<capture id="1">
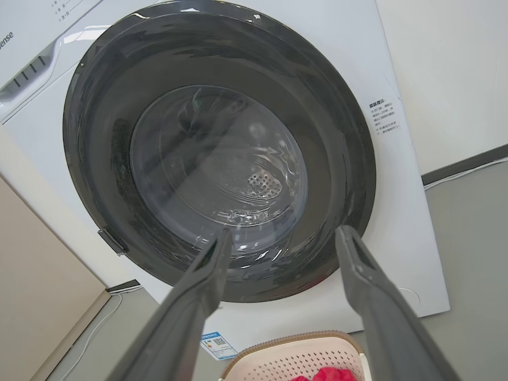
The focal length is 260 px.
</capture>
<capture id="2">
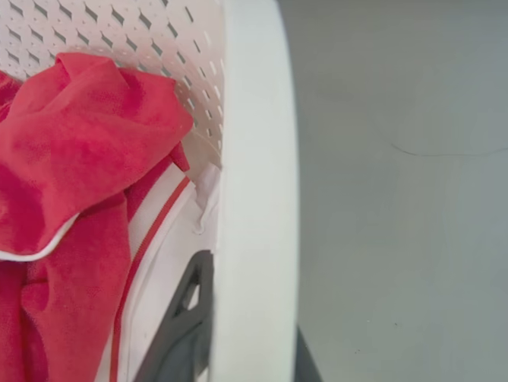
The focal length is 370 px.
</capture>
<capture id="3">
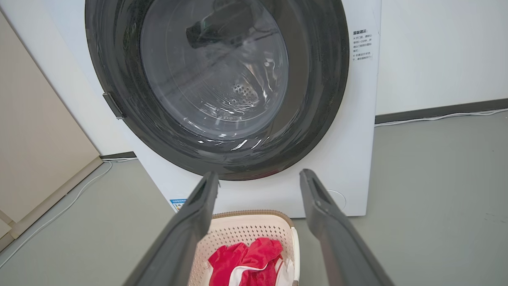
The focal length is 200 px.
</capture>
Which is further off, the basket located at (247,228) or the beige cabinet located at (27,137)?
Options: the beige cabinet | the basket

the beige cabinet

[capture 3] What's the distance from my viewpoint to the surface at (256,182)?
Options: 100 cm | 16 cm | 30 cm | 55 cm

55 cm

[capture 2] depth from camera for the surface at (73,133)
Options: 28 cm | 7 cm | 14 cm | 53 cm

14 cm

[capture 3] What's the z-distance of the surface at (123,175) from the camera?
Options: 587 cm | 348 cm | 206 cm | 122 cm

122 cm

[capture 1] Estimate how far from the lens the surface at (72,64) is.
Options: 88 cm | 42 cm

42 cm

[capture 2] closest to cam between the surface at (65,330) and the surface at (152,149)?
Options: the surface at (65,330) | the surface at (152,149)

the surface at (65,330)

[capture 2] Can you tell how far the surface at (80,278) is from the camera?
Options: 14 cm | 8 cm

14 cm

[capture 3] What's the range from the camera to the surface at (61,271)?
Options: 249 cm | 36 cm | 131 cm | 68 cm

68 cm

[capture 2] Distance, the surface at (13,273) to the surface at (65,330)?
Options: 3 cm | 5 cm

3 cm

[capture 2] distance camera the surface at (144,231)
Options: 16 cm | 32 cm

16 cm

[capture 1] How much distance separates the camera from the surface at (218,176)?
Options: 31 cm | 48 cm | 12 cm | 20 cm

48 cm

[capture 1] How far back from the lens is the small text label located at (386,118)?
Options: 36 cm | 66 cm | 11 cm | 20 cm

36 cm

